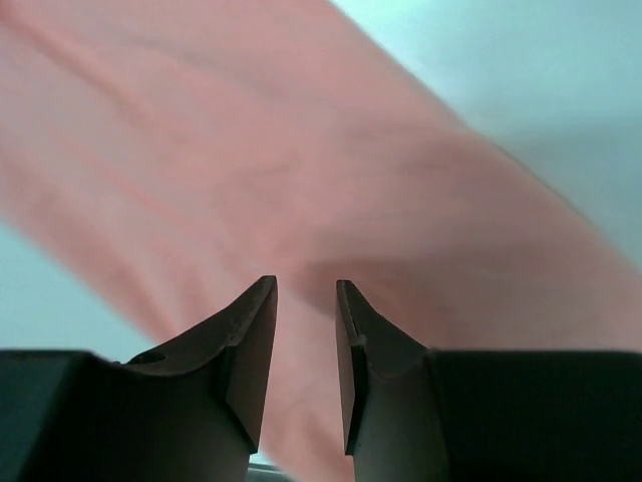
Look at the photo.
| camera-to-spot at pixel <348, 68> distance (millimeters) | 151 |
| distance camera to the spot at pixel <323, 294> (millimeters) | 198 |
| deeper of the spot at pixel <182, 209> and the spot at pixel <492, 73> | spot at pixel <182, 209> |
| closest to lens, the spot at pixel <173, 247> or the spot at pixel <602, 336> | spot at pixel <602, 336> |
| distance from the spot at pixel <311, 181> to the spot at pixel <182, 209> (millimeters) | 75 |
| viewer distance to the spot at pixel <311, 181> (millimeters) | 175 |
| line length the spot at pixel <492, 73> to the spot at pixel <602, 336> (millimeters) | 118 |
